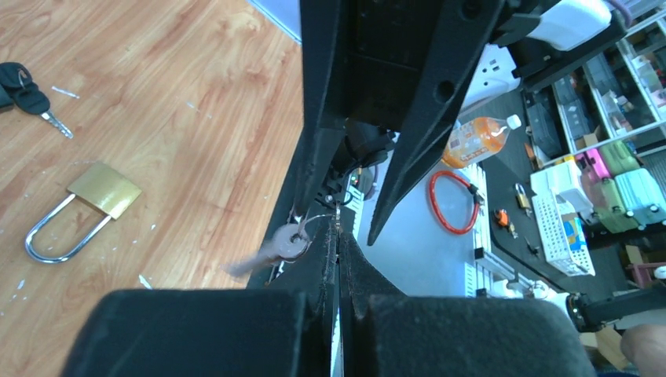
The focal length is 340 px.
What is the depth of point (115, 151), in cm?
40.8
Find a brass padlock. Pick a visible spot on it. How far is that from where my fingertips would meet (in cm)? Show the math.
Where the fingertips would meet: pixel (337, 234), depth ~ 14.9 cm
Brass padlock: pixel (103, 186), depth ~ 37.2 cm
Ahead = object depth - fingertip depth = 37.2 - 14.9 = 22.3 cm
Right of the fingertips ~ -26.1 cm
Down from the fingertips ~ -2.5 cm
Distance = sqrt(ahead**2 + right**2 + down**2) = sqrt(22.3**2 + (-26.1)**2 + (-2.5)**2) = 34.4 cm
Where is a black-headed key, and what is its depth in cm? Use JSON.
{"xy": [31, 100], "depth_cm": 36.2}
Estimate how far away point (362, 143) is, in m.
0.512
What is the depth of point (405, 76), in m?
0.178
